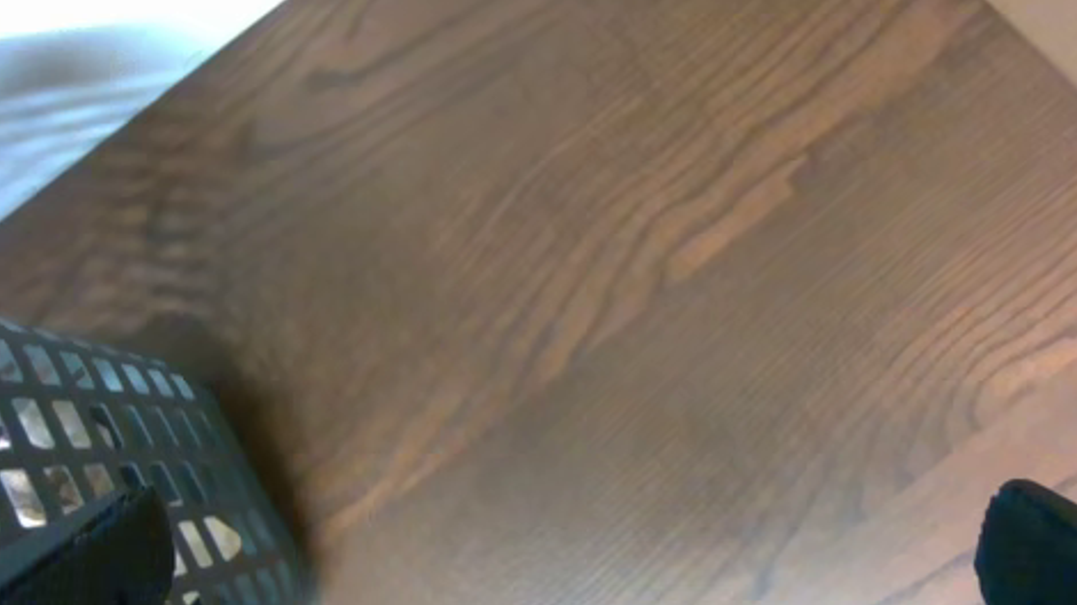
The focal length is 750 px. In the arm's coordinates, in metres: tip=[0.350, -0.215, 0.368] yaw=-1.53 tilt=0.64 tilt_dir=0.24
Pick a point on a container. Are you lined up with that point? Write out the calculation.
Container: at (12, 450)
Spot straight below the gripper: (673, 452)
Gap right in the picture ≈ -0.260 m
Gap up in the picture ≈ 0.004 m
Picture right, in the arm's axes = (cos(yaw), sin(yaw)) = (cos(-1.53), sin(-1.53)) = (0.041, -0.999)
Picture up, in the arm's axes = (-sin(yaw), cos(yaw)) = (0.999, 0.041)
Move = gap right * picture right + gap up * picture up = -0.260 * (0.041, -0.999) + 0.004 * (0.999, 0.041) = (-0.007, 0.260) m
New position = tip + move = (0.350, -0.215) + (-0.007, 0.260) = (0.343, 0.045) m
Distance to move = sqrt((-0.007)^2 + 0.260^2) = 0.260 m
Lined up (within 0.02 m)? 0.260 >= 0.02, so no
